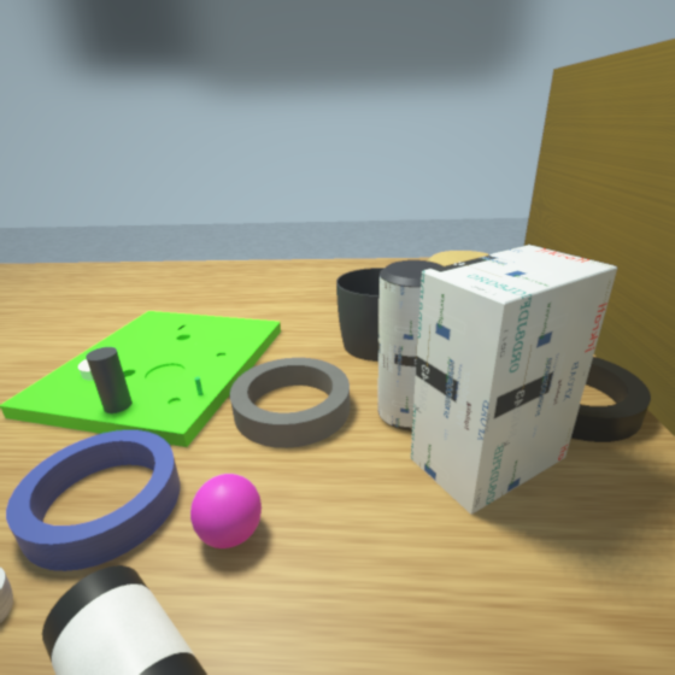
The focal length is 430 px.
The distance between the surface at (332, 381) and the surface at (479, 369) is 0.17 metres.
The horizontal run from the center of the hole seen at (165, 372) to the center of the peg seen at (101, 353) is 0.06 metres.
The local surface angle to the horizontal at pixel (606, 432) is 90°.
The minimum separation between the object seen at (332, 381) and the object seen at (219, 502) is 0.06 metres.
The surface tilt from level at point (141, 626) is 28°.
